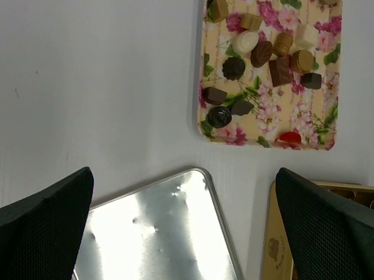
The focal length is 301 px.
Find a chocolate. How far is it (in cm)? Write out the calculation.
Position in the image: (261, 52)
Edge pixels: (252, 65), (270, 42)
Size in the image = √((270 − 252)² + (65 − 42)²) = 29 px
Physical size ≈ 3.6 cm
Distance from the camera = focal length × physical size / size in the image = 301 × 3.6 / 29 = 37.4 cm
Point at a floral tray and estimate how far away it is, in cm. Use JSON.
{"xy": [305, 119], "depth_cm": 42.2}
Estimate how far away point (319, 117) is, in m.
0.43
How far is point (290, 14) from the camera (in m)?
0.41
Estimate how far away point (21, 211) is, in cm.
9.1
